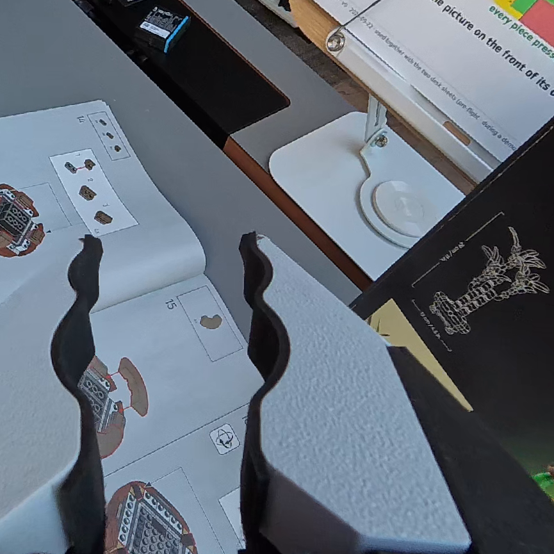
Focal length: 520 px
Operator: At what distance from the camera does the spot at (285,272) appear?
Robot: About 117 millimeters.
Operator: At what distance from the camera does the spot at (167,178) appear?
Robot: About 422 millimeters.
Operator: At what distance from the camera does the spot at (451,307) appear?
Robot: About 257 millimeters.
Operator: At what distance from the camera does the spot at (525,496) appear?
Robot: About 75 millimeters.
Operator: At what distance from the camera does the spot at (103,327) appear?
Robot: About 331 millimeters.
